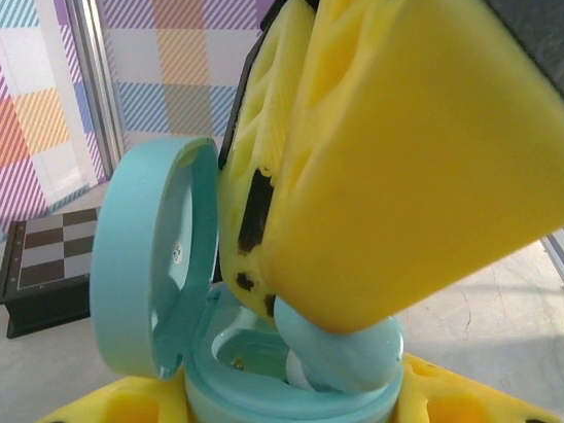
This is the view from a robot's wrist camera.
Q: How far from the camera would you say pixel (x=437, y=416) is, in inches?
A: 2.5 inches.
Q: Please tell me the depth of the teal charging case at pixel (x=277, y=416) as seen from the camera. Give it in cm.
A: 5.5 centimetres.
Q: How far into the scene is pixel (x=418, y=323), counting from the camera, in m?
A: 0.397 metres.
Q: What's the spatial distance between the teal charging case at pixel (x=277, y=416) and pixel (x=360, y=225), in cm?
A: 3.0 centimetres.
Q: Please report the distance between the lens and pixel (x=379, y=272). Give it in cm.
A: 4.7 centimetres.
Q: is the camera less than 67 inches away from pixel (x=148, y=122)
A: Yep.
